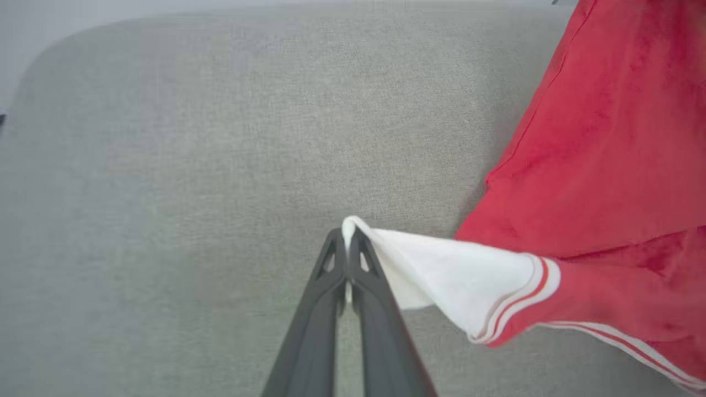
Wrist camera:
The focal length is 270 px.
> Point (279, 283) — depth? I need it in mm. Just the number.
205
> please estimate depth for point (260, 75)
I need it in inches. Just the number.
10.5
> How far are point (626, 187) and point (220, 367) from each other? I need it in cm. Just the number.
34.6
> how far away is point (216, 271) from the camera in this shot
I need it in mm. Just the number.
203
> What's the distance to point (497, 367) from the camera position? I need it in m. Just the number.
0.205
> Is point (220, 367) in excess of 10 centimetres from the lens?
Yes
